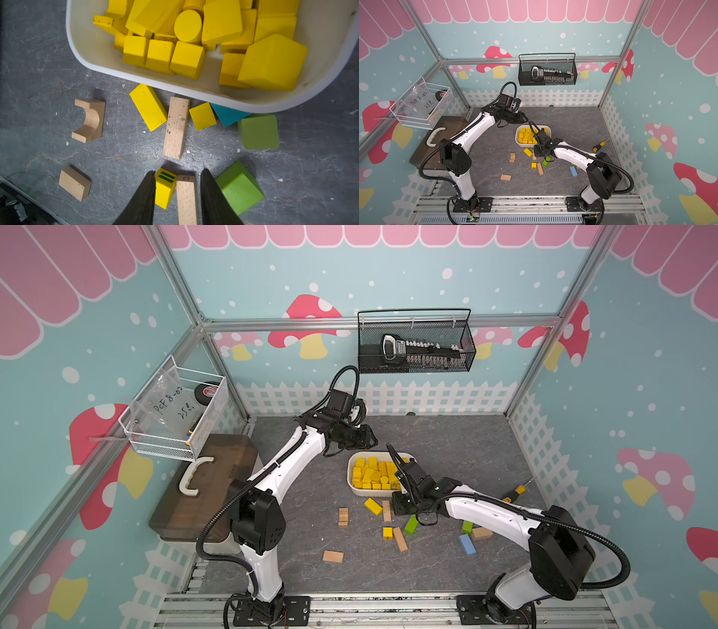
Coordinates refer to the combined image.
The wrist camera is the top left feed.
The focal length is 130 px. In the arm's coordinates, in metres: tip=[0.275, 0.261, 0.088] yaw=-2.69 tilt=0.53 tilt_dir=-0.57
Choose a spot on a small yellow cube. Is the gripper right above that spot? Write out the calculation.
Small yellow cube: pixel (202, 115)
Spot straight below the gripper: (194, 147)
Error right in the image ≈ 0.014 m
Error up in the image ≈ 0.042 m
Image right, in the arm's axes = (cos(yaw), sin(yaw)) = (cos(-2.69), sin(-2.69)) = (-0.900, -0.436)
Image up, in the arm's axes = (-sin(yaw), cos(yaw)) = (0.436, -0.900)
Move = error right × image right + error up × image up = 0.014 × (-0.900, -0.436) + 0.042 × (0.436, -0.900) = (0.006, -0.044) m
New position = tip + move = (0.275, 0.261) + (0.006, -0.044) = (0.281, 0.217) m
Length of the move = √(0.006² + (-0.044)²) = 0.044 m
Lined up (within 0.02 m)? 0.044 ≥ 0.02, so no
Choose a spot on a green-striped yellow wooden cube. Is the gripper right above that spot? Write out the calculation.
Green-striped yellow wooden cube: pixel (165, 190)
Spot straight below the gripper: (194, 147)
Error right in the image ≈ -0.031 m
Error up in the image ≈ -0.046 m
Image right, in the arm's axes = (cos(yaw), sin(yaw)) = (cos(-2.69), sin(-2.69)) = (-0.900, -0.436)
Image up, in the arm's axes = (-sin(yaw), cos(yaw)) = (0.436, -0.900)
Move = error right × image right + error up × image up = -0.031 × (-0.900, -0.436) + (-0.046) × (0.436, -0.900) = (0.008, 0.055) m
New position = tip + move = (0.275, 0.261) + (0.008, 0.055) = (0.283, 0.316) m
Length of the move = √(0.008² + 0.055²) = 0.056 m
Lined up (within 0.02 m)? 0.056 ≥ 0.02, so no
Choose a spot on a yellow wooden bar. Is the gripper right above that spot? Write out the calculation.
Yellow wooden bar: pixel (149, 107)
Spot straight below the gripper: (194, 147)
Error right in the image ≈ -0.061 m
Error up in the image ≈ 0.051 m
Image right, in the arm's axes = (cos(yaw), sin(yaw)) = (cos(-2.69), sin(-2.69)) = (-0.900, -0.436)
Image up, in the arm's axes = (-sin(yaw), cos(yaw)) = (0.436, -0.900)
Move = error right × image right + error up × image up = -0.061 × (-0.900, -0.436) + 0.051 × (0.436, -0.900) = (0.077, -0.019) m
New position = tip + move = (0.275, 0.261) + (0.077, -0.019) = (0.352, 0.242) m
Length of the move = √(0.077² + (-0.019)²) = 0.079 m
Lined up (within 0.02 m)? 0.079 ≥ 0.02, so no
